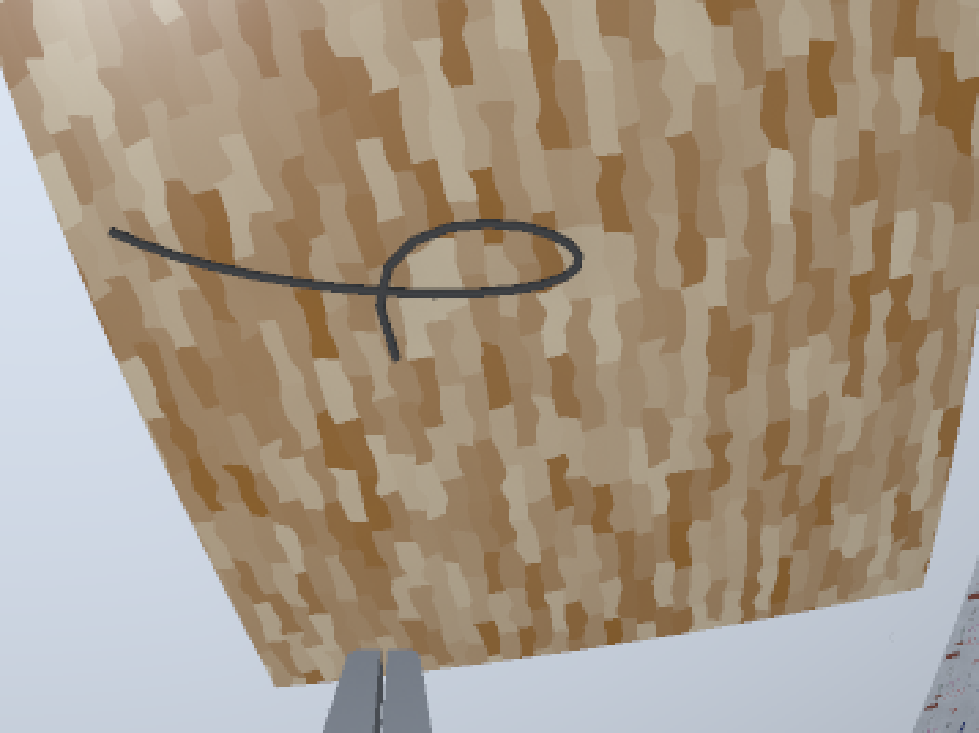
The left/right displacement of the point at (x=619, y=192) relative to the tool tip is 0.07 m right.
Measured at the fingertips, my distance to the point at (x=559, y=201) is 0.21 m.
The point at (x=619, y=192) has a depth from the camera of 0.29 m.
